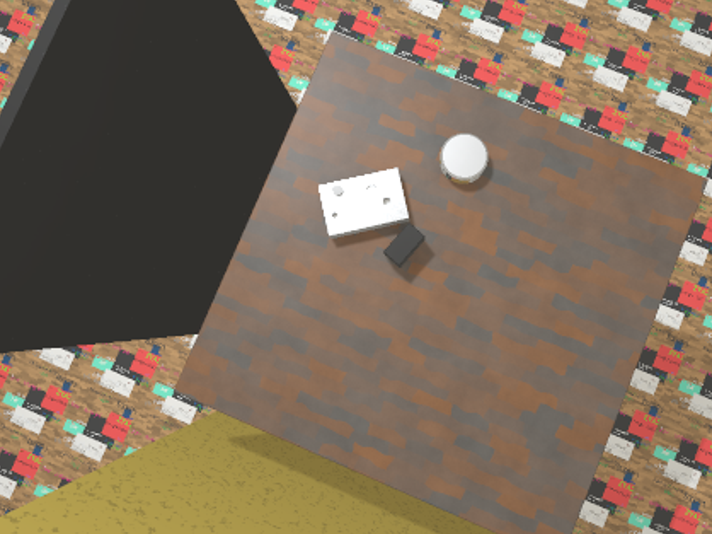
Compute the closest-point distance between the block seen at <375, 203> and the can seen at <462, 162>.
0.077 m

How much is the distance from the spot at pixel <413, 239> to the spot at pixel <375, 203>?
0.096 m

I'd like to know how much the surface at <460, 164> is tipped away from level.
0°

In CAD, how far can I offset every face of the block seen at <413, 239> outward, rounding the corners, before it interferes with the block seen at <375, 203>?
0.011 m

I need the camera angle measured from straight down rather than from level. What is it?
8°

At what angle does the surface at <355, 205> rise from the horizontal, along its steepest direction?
0°

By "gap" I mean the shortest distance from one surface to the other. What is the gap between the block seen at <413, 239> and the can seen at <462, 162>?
0.113 m

